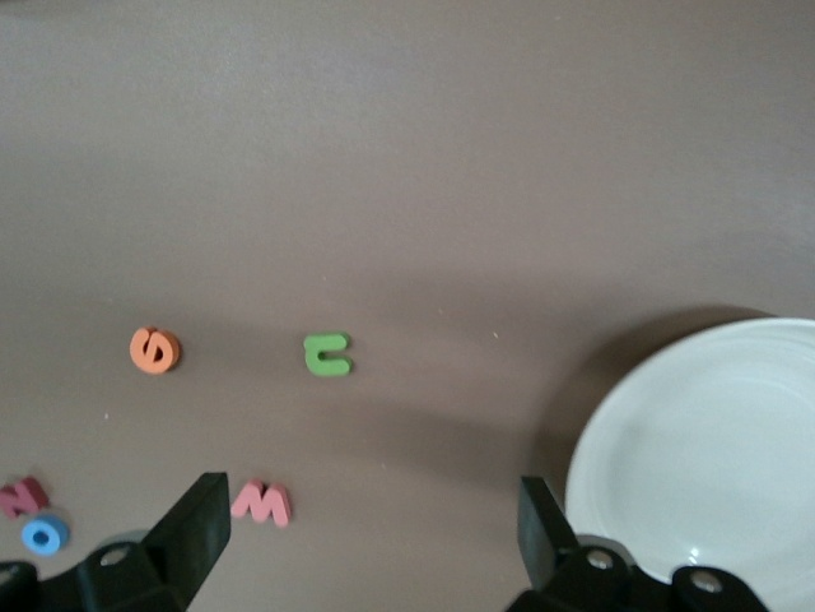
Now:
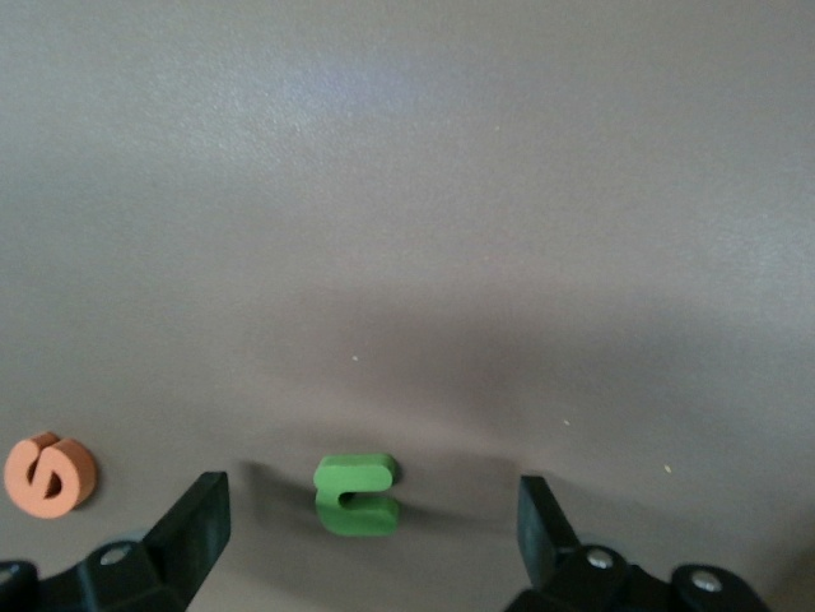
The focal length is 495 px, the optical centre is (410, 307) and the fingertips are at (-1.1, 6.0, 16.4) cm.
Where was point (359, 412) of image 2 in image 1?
[327, 309]
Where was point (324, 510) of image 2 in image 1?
[309, 361]
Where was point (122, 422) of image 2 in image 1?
[194, 320]
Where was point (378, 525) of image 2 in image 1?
[339, 369]
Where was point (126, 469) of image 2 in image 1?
[197, 346]
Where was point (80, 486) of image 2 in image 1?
[172, 356]
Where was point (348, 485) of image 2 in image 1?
[322, 347]
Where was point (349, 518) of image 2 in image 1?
[323, 365]
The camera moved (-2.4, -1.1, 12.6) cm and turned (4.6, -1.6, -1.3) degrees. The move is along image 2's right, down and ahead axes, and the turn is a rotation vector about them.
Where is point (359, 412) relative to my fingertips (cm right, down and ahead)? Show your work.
Same point in image 1: (327, 309)
Lens distortion: small
Without the rotation = (327, 309) rotated by (-4.6, 1.6, 1.3) degrees = (340, 347)
Parallax in y = 347 - 412 = -65 px
Pixels from centre = 347 - 307 = 40 px
Depth = (focal length · move down - pixels from centre · move ahead) / parallax = (495 · (-1.1) - 40 · 12.6) / (-65) = (-544.5 - 504) / (-65) = -1048.5 / (-65) = 16.1 cm
Right of the camera = (x - centre x) · depth / focal length = (359 - 410) · 16.1 / 495 = -1.7 cm
Down from the camera = (y - centre y) · depth / focal length = (412 - 307) · 16.1 / 495 = 3.4 cm
Offset = (right, down, depth) - fingertips = (-1.7, 3.4, 16.1) - (-1.1, 6.0, 16.4) = (-0.6, -2.6, -0.3) cm
Between the fingers? no
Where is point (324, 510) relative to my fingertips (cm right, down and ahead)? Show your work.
Same point in image 1: (309, 361)
Lens distortion: small
Without the rotation = (309, 361) rotated by (-4.6, 1.6, 1.3) degrees = (321, 399)
Parallax in y = 399 - 510 = -111 px
Pixels from centre = 399 - 307 = 92 px
Depth = (focal length · move down - pixels from centre · move ahead) / parallax = (495 · (-1.1) - 92 · 12.6) / (-111) = (-544.5 - 1159.2) / (-111) = -1703.7 / (-111) = 15.3 cm
Right of the camera = (x - centre x) · depth / focal length = (324 - 410) · 15.3 / 495 = -2.7 cm
Down from the camera = (y - centre y) · depth / focal length = (510 - 307) · 15.3 / 495 = 6.3 cm
Offset = (right, down, depth) - fingertips = (-2.7, 6.3, 15.3) - (-1.1, 6.0, 16.4) = (-1.6, 0.3, -1.1) cm
Between the fingers? yes
